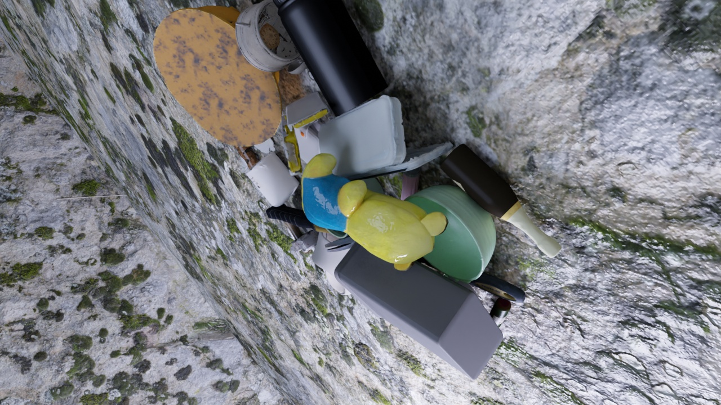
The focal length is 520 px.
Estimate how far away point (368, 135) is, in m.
0.709
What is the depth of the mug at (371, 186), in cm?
88.6
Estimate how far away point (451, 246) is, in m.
0.702
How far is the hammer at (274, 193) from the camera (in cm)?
121.6
